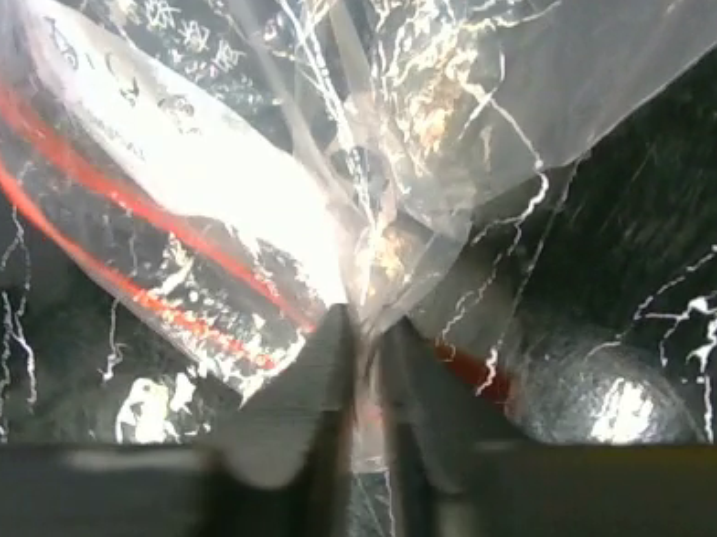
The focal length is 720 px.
Depth to the zipper @ [59, 150], please. I need it in centimeters.
23.8
camera to the point at [438, 15] distance pls
I need it in centimeters.
17.2
which is nearer, the point at [19, 121] or the point at [322, 406]
point at [322, 406]
Could you estimate how far the point at [644, 119] is from the camera? I need it in centimeters.
15.7
Quick one: depth of the point at [388, 201]? I need it in centimeters.
18.4
distance from camera to the point at [227, 136]? I need it in centimeters.
20.5
Looking at this photo, what's the depth of the point at [311, 324]? I need it in centimeters.
20.3
